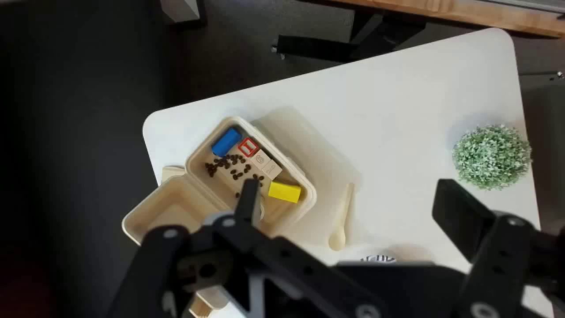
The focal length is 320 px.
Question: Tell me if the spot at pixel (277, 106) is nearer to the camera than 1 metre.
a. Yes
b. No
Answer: a. Yes

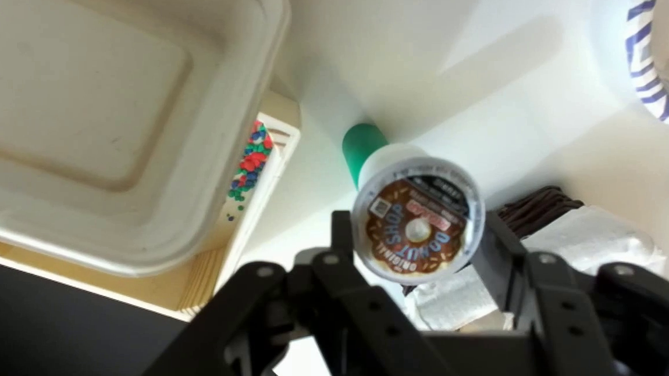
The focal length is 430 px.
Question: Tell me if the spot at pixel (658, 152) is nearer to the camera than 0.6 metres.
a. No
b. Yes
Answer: b. Yes

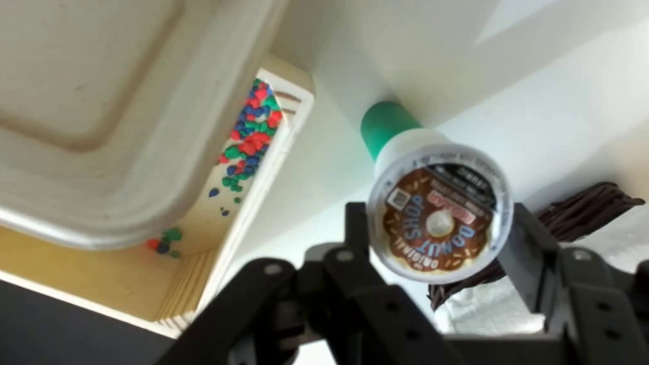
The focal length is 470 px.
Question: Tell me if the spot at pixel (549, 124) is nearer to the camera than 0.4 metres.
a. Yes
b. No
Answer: a. Yes

